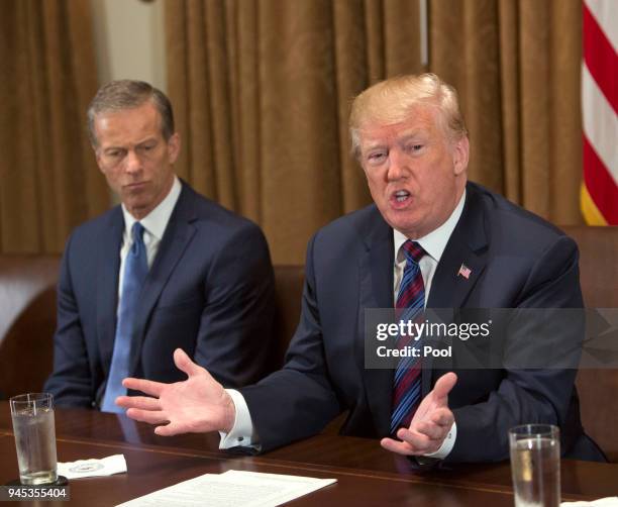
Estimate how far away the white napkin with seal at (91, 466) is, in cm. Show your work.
Edge pixels: (57, 473), (126, 463)
True size ≈ 13.7 cm
Size in the image = sqrt((126 - 57)^2 + (473 - 463)^2) = 70 px
Focal length ≈ 1070 px
Distance from the camera = focal length * true size / size in the image = 1070 * 13.7 / 70 = 209.4 cm
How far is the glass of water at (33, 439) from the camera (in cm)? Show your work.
Edge pixels: (31, 393), (39, 485)
True size ≈ 17.1 cm
Size in the image = sqrt((39 - 31)^2 + (485 - 393)^2) = 92 px
Distance from the camera = focal length * true size / size in the image = 1070 * 17.1 / 92 = 198.9 cm
